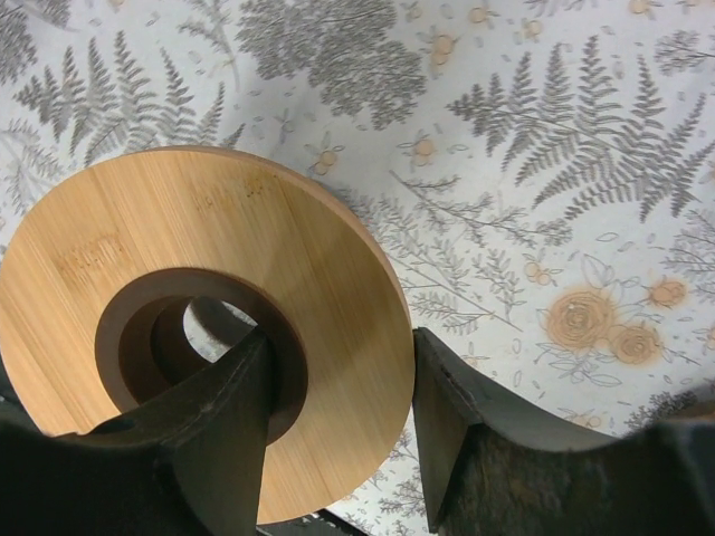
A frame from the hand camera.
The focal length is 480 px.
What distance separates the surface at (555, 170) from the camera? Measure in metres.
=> 0.300 m.
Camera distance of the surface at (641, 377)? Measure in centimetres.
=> 33.0 cm.
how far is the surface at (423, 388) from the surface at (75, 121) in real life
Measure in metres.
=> 0.313 m.
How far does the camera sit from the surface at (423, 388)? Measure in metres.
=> 0.118 m.
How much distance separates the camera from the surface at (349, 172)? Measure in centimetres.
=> 31.1 cm.
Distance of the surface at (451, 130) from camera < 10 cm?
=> No.
